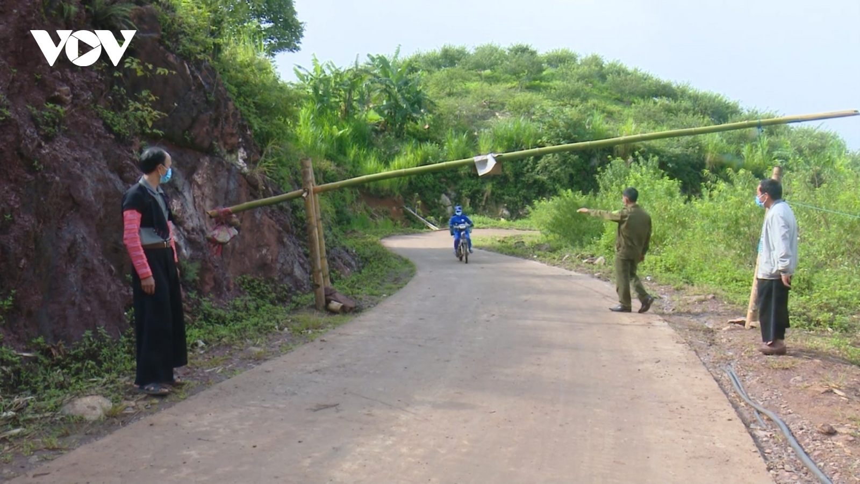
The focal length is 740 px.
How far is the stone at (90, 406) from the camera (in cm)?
549.6
